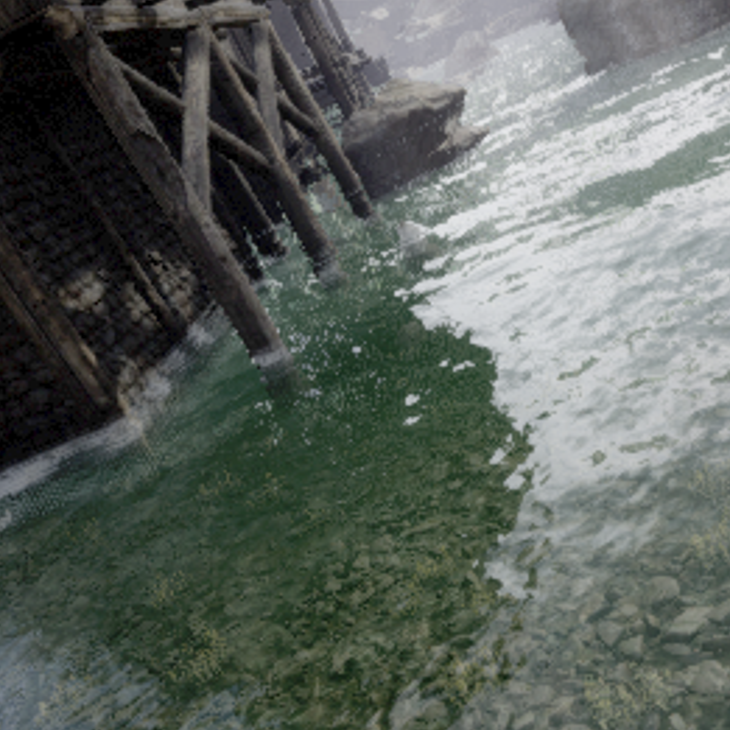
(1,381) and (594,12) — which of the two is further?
(594,12)

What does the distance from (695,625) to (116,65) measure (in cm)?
935

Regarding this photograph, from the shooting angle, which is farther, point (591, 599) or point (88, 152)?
point (88, 152)

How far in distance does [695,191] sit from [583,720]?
31.6 ft

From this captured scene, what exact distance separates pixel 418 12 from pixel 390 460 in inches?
2760

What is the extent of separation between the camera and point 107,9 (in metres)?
12.0

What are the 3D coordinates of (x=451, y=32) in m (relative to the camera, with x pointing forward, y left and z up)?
(58.32, -5.66, 19.24)

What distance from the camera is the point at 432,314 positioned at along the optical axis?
1222 centimetres

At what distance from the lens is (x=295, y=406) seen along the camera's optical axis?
37.0 feet

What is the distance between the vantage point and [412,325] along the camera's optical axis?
12156mm

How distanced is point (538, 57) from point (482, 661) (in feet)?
106

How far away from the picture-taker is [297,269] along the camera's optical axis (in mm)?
18388

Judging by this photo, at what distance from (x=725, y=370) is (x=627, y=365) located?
44.4 inches

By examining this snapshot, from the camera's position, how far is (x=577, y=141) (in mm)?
18977

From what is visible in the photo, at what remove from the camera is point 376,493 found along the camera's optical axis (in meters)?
8.05

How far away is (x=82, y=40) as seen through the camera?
1119cm

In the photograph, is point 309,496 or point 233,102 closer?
point 309,496

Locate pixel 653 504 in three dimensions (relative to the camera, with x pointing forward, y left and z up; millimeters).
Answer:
(5889, -1984, -958)

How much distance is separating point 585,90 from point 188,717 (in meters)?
21.3

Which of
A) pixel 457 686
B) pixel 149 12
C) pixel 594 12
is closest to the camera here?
pixel 457 686

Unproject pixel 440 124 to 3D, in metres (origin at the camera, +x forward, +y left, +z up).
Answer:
(25.01, -2.15, 6.03)

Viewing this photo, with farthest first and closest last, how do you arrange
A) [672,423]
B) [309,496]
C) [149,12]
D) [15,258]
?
[149,12] > [15,258] > [309,496] > [672,423]

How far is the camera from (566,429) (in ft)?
24.6
